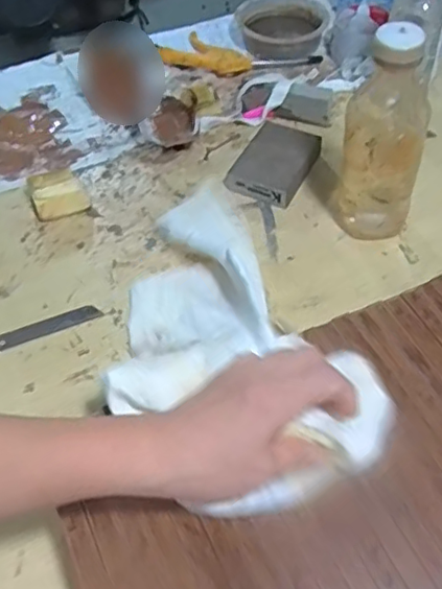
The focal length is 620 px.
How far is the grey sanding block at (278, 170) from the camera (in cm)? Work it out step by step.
Edges: (295, 129), (252, 198)
True size ≈ 8.9 cm
Size in the image = √((295 - 252)² + (198 - 129)²) = 81 px
Distance from the camera = focal length · true size / size in the image = 620 · 8.9 / 81 = 68.1 cm
